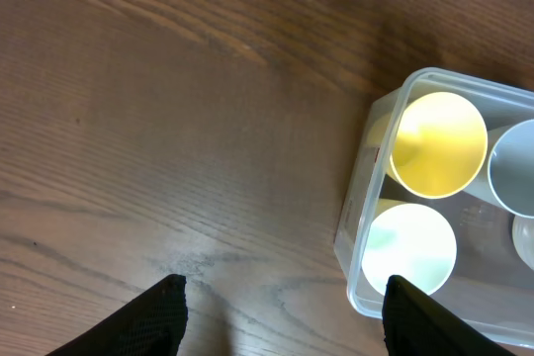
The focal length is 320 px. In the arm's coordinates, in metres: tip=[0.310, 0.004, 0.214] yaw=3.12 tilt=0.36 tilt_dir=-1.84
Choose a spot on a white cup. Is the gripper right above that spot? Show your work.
White cup: at (529, 179)
Spot straight below the gripper: (258, 188)
Gap right in the picture ~ 0.232 m
Gap up in the picture ~ 0.016 m
Picture right, in the arm's axes = (cos(yaw), sin(yaw)) = (cos(3.12), sin(3.12)) = (-1.000, 0.022)
Picture up, in the arm's axes = (-sin(yaw), cos(yaw)) = (-0.022, -1.000)
Move = gap right * picture right + gap up * picture up = 0.232 * (-1.000, 0.022) + 0.016 * (-0.022, -1.000) = (-0.232, -0.011) m
Goal = tip + move = (0.310, 0.004) + (-0.232, -0.011) = (0.078, -0.007) m
Length of the move = sqrt((-0.232)**2 + (-0.011)**2) = 0.232 m
Lined up (within 0.02 m)? 0.232 >= 0.02, so no
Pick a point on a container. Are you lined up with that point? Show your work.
Container: at (493, 292)
Spot straight below the gripper: (258, 188)
Gap right in the picture ~ 0.261 m
Gap up in the picture ~ -0.116 m
Picture right, in the arm's axes = (cos(yaw), sin(yaw)) = (cos(3.12), sin(3.12)) = (-1.000, 0.022)
Picture up, in the arm's axes = (-sin(yaw), cos(yaw)) = (-0.022, -1.000)
Move = gap right * picture right + gap up * picture up = 0.261 * (-1.000, 0.022) + (-0.116) * (-0.022, -1.000) = (-0.258, 0.122) m
Goal = tip + move = (0.310, 0.004) + (-0.258, 0.122) = (0.052, 0.126) m
Length of the move = sqrt((-0.258)**2 + 0.122**2) = 0.285 m
Lined up (within 0.02 m)? 0.285 >= 0.02, so no
